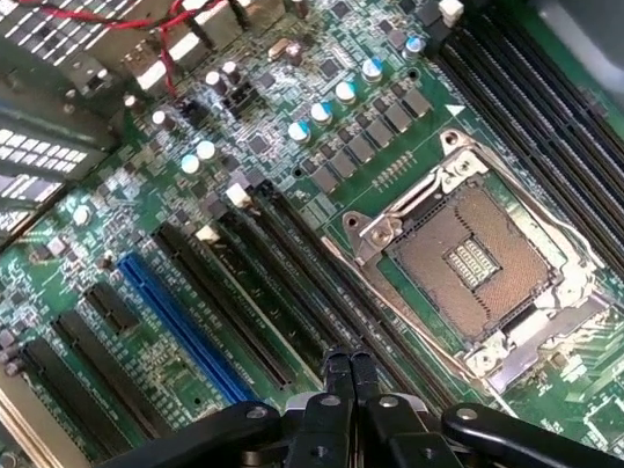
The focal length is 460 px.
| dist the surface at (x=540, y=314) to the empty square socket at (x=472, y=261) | 1.4 inches |
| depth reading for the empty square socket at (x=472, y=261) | 7.7 inches |
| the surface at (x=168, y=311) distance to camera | 7.7 inches |
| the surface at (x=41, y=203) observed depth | 8.0 inches |
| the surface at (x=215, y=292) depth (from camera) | 7.7 inches |
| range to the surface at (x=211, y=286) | 7.7 inches |
